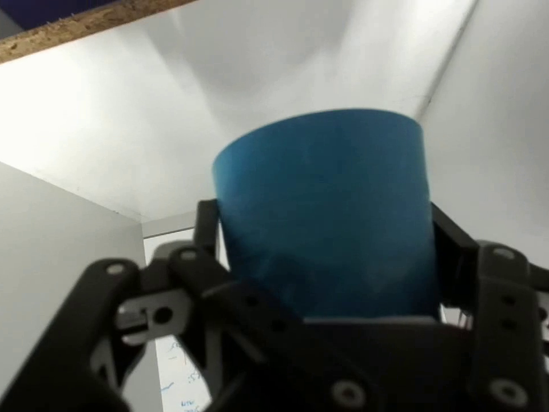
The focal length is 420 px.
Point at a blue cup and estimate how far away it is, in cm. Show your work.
Pixel: (329, 189)
Opposite edges: (222, 229), (431, 211)
Apparent size = sqrt((431 - 222)^2 + (229 - 211)^2) = 210 px
Actual size ≈ 6.6 cm
Distance from the camera = focal length * actual size / apparent size = 420 * 6.6 / 210 = 13.2 cm
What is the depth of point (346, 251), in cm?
11.8
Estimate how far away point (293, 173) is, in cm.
12.3
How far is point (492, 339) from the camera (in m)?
0.079
